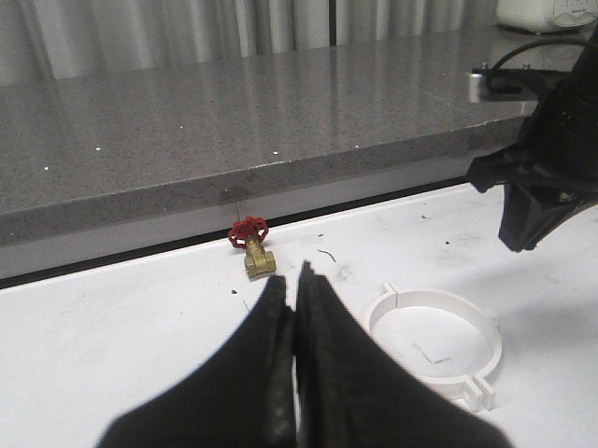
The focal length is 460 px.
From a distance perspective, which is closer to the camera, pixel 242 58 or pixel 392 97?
pixel 392 97

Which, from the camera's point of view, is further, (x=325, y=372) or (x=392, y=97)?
(x=392, y=97)

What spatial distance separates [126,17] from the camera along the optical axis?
1014mm

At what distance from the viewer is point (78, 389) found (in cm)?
41.9

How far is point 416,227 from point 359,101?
0.277 meters

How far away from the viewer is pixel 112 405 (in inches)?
15.84

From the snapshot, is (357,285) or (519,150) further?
(357,285)

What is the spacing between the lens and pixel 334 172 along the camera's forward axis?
62.4cm

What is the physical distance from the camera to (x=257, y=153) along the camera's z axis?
622 millimetres

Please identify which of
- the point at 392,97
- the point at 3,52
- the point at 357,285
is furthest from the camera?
the point at 3,52

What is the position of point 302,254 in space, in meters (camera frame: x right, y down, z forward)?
(0.003, 0.064, 0.577)

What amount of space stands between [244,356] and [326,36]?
1.178 m

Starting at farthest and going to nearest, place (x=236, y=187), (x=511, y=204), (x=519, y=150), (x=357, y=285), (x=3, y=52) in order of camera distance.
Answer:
(x=3, y=52)
(x=236, y=187)
(x=357, y=285)
(x=511, y=204)
(x=519, y=150)

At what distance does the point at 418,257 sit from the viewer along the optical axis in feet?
1.836

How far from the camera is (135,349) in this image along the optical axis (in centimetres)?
45.6

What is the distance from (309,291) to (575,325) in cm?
44.1

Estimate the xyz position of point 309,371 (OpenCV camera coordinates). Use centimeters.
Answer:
(0.2, 3.3, 8.9)

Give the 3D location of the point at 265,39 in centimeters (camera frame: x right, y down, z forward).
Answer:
(-8.5, -40.8, 114.5)

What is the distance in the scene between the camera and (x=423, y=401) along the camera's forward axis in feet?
0.217

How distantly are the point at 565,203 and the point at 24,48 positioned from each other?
1.103 m

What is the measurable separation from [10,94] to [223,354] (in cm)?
106.7

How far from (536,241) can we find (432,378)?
143mm

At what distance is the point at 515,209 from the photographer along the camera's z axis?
367 millimetres
